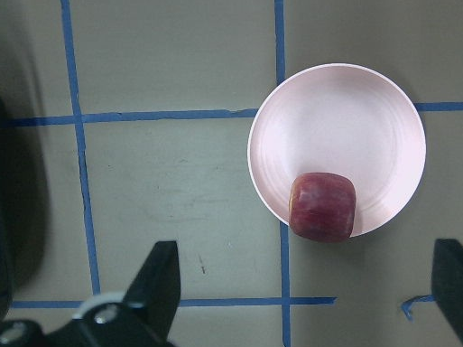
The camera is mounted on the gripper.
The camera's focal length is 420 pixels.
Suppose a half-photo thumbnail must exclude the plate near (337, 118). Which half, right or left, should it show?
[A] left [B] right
A
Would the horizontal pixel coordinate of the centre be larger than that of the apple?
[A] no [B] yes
A
